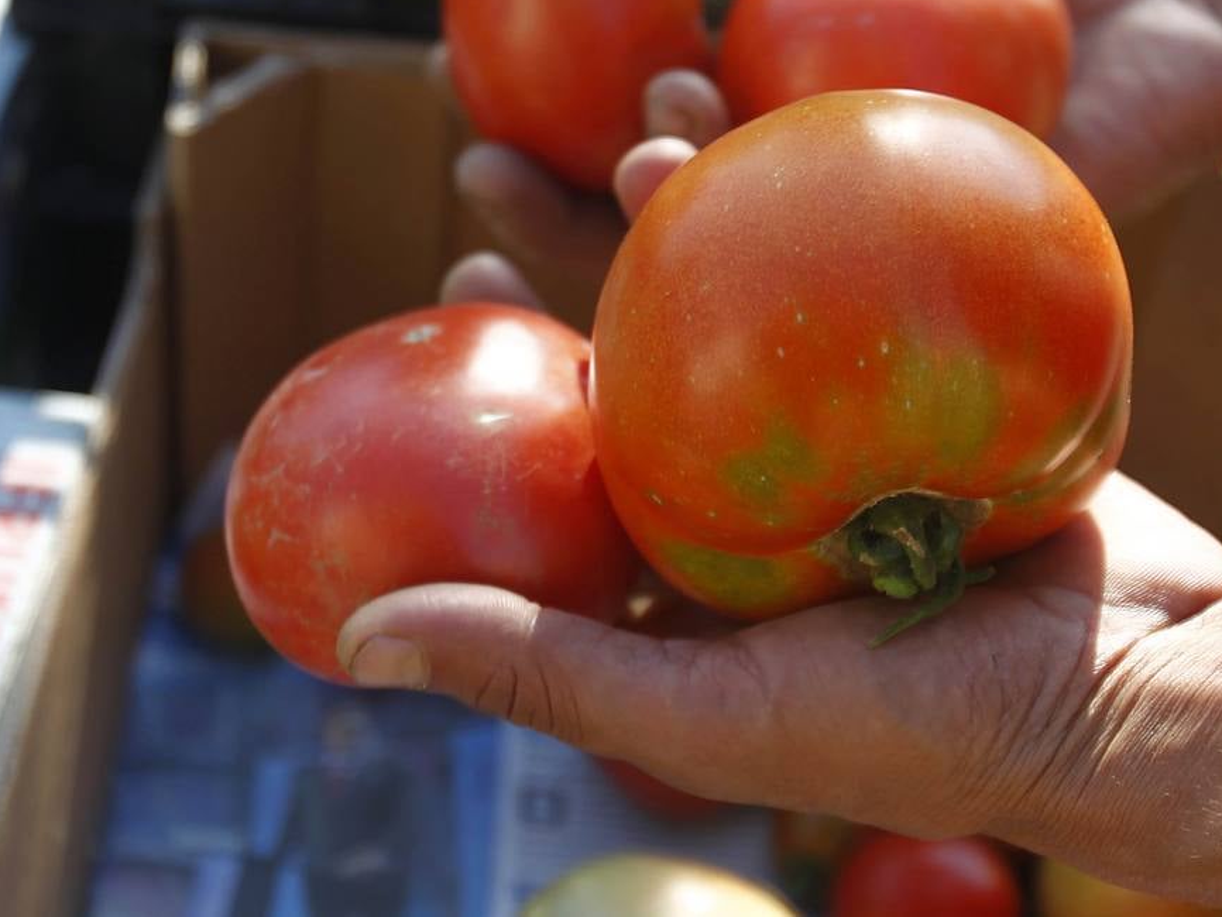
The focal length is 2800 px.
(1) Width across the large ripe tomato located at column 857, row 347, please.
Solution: approximately 3.5 inches
